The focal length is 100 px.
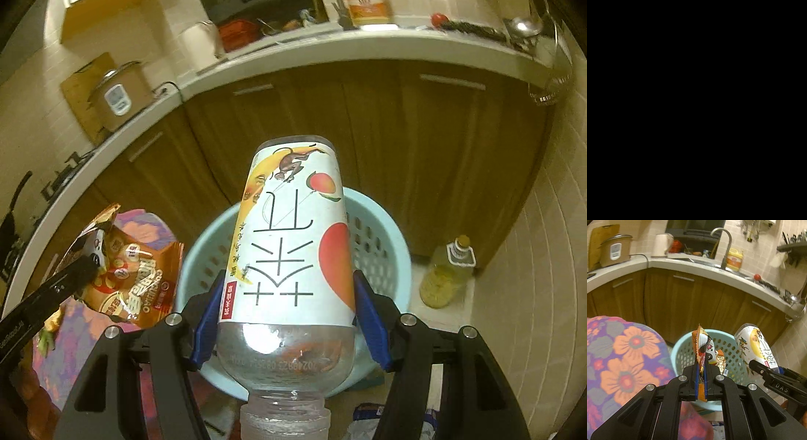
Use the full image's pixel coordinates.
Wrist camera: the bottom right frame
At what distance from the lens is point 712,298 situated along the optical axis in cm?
61.5

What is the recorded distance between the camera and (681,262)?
21.49 inches

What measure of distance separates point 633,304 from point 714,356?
693mm

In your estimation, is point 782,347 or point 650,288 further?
point 650,288

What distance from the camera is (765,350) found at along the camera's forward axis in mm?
176

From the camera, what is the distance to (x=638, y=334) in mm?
225

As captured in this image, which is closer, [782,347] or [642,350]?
[642,350]

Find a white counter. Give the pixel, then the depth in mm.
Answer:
(685,264), 521 mm

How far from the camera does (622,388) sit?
12.9cm

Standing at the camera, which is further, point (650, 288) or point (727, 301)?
point (650, 288)

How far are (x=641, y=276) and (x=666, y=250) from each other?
1.188ft

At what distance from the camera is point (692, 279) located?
1.889 ft

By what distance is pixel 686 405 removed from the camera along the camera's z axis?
0.467 feet

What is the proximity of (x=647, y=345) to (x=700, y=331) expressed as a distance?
0.142m

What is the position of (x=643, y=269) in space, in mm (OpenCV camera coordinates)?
(-352, -398, 532)

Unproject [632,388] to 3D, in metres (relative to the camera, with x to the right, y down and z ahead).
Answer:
(-0.116, 0.101, 0.137)

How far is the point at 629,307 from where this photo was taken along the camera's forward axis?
57.8 cm

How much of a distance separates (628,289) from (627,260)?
32.7 cm
